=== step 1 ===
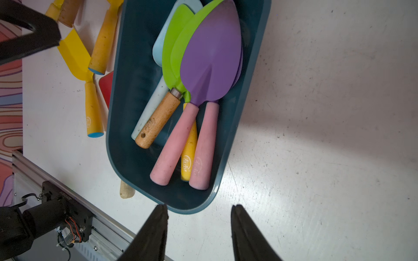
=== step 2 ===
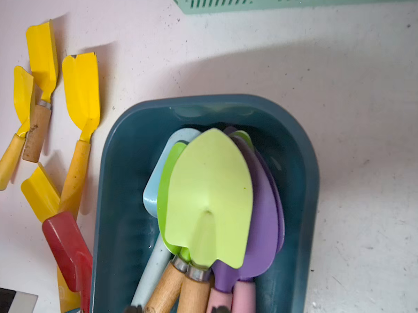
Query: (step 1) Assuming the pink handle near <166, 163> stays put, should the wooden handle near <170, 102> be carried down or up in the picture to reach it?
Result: Down
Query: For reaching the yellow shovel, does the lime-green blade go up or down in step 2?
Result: Up
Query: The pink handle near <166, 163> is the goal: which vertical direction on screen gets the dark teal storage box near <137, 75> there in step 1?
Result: Down
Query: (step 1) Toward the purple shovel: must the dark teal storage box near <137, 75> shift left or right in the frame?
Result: Right
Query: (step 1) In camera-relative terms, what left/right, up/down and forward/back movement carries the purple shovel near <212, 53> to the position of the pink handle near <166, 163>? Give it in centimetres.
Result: Left 5.7 centimetres, down 12.2 centimetres and forward 0.9 centimetres
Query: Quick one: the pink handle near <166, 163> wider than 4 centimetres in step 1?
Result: Nope
